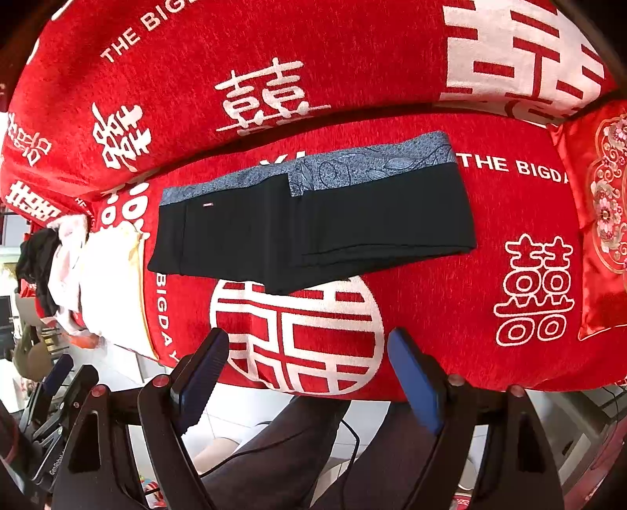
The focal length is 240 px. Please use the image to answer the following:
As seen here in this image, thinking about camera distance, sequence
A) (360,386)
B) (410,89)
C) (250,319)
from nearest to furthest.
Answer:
1. (410,89)
2. (360,386)
3. (250,319)

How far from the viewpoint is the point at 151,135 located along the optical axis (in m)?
0.356

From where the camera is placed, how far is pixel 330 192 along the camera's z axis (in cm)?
31.5

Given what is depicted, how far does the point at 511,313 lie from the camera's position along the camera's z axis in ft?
0.861

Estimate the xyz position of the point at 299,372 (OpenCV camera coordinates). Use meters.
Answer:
(-0.016, 0.176, 0.385)

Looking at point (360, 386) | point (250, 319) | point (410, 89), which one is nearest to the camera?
point (410, 89)

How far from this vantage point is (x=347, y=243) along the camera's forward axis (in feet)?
0.993

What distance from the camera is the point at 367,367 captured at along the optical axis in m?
0.339

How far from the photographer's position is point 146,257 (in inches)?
19.21

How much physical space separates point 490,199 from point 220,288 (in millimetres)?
486

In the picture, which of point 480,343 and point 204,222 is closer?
point 480,343

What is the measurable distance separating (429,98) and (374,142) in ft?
0.412

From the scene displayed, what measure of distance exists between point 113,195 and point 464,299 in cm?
99.3

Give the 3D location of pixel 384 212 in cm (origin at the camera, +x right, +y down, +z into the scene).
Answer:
(9.4, -7.0, 28.6)

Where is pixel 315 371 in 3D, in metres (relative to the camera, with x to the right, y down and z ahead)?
(0.011, 0.168, 0.373)

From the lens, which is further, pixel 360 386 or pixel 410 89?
pixel 360 386

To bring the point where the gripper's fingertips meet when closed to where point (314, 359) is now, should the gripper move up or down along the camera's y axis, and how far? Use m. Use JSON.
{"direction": "down", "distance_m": 0.108}

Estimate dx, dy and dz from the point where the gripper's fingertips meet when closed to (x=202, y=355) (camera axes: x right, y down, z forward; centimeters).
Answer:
(-4.6, 0.0, -3.8)

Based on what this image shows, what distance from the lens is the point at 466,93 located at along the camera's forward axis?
9.36 inches

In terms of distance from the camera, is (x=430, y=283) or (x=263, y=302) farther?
(x=263, y=302)

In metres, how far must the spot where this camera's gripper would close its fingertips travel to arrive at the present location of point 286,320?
0.258

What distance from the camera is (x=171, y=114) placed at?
32.6 centimetres

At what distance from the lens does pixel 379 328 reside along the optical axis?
0.328 meters

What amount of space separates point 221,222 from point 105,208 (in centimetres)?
61.4

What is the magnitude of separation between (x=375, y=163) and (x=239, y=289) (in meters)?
0.315

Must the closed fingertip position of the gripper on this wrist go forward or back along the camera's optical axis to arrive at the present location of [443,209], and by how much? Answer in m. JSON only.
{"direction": "forward", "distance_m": 0.128}

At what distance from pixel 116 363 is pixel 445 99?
1820 millimetres
